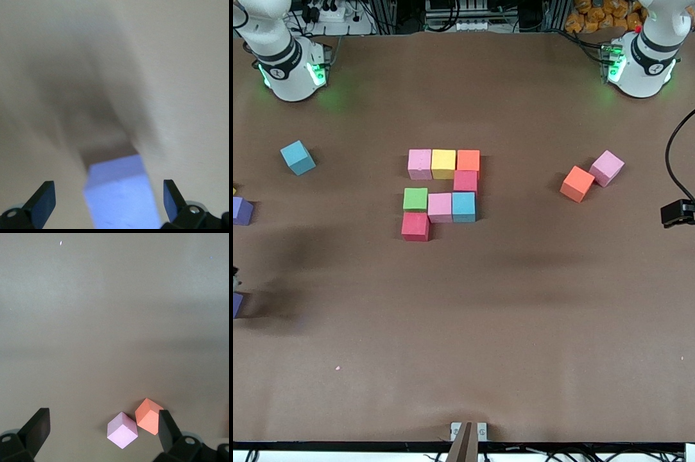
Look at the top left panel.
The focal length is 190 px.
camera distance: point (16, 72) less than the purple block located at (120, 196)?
No.

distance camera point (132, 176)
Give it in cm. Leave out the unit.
16.2

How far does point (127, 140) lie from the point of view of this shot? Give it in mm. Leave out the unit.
222

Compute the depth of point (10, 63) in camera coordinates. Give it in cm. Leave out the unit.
21.4

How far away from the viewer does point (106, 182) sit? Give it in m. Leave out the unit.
0.161

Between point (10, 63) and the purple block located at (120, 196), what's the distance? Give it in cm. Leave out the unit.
18.8

